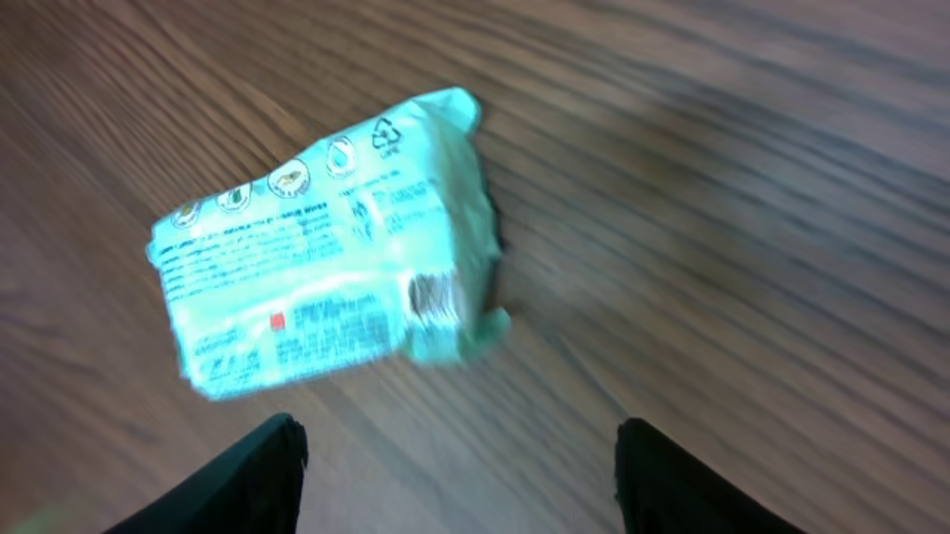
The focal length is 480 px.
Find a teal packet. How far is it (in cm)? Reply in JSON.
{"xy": [324, 266], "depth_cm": 14.5}
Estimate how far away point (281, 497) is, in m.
0.084
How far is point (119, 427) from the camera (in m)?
0.232
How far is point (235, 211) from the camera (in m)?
0.150
